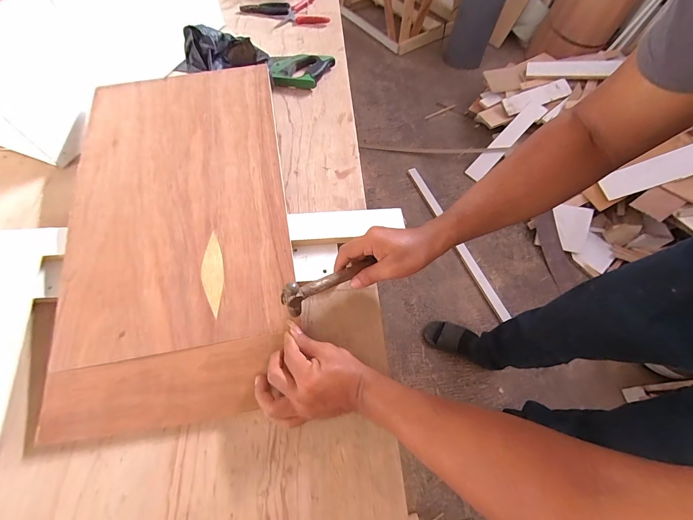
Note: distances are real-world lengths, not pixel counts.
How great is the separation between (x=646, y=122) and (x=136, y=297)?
644 mm

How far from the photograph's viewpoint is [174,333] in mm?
427

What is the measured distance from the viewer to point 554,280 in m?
1.252

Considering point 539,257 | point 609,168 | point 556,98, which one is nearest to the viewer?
point 609,168

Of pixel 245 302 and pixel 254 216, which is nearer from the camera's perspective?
pixel 245 302

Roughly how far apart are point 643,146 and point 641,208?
3.760ft

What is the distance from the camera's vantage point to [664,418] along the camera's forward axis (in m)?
0.528

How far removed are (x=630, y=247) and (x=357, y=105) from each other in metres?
1.427

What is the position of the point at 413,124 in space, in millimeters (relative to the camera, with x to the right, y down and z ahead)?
(354, -720, 1632)

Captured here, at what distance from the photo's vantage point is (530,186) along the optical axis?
37.8 centimetres

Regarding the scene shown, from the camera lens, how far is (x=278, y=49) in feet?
2.570

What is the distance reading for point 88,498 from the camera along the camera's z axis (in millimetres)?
360

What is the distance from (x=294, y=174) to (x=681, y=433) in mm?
791

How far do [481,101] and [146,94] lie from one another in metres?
1.525

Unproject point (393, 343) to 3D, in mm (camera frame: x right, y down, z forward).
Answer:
(177, 313, 1151)

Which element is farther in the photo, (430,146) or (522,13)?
(522,13)

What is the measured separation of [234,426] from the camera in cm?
40.1

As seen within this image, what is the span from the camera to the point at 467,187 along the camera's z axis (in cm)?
146.3

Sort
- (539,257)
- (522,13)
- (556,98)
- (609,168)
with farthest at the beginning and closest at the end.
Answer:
(522,13), (556,98), (539,257), (609,168)

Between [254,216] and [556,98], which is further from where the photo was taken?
[556,98]

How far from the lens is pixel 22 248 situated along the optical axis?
47.9cm

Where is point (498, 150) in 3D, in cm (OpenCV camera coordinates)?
(72.2, -52.2, 146.6)

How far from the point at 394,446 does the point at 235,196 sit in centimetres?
43.9
